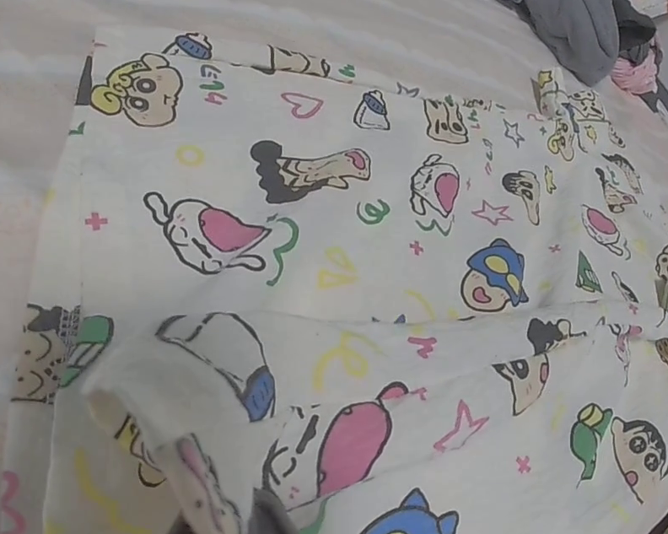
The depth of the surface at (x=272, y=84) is 0.22 m.
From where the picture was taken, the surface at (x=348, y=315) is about 0.17 m away.
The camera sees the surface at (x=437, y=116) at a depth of 0.29 m.
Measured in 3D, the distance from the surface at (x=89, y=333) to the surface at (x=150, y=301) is 0.02 m.
